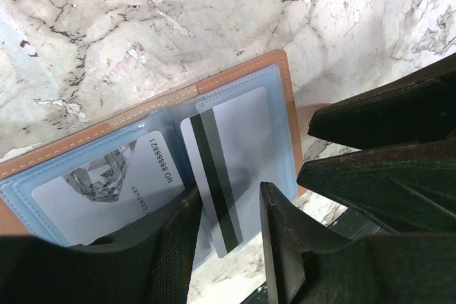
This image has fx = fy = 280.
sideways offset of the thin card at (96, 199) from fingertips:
Left 2in
